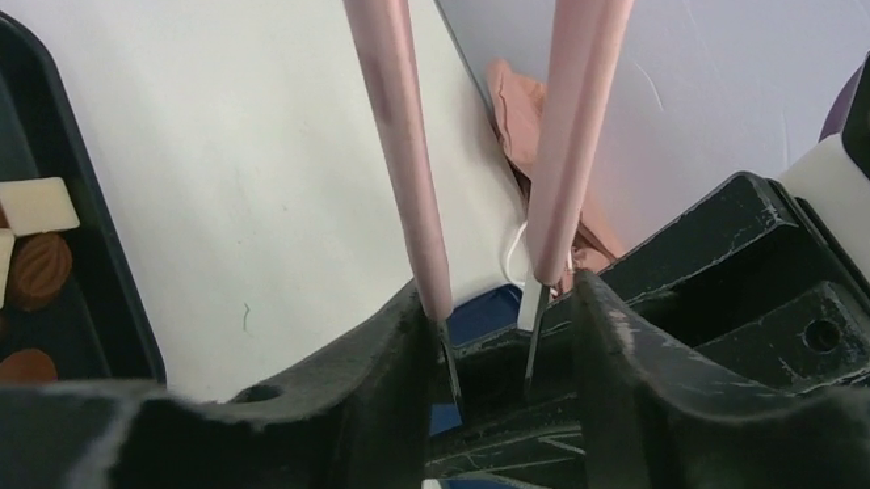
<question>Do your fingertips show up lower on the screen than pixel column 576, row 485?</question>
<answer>No.</answer>
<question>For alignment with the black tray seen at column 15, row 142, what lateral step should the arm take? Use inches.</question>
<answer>Left: 10.0in.</answer>
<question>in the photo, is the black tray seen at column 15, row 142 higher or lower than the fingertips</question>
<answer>Higher.</answer>
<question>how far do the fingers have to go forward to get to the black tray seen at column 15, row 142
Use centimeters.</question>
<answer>Approx. 13.2cm.</answer>
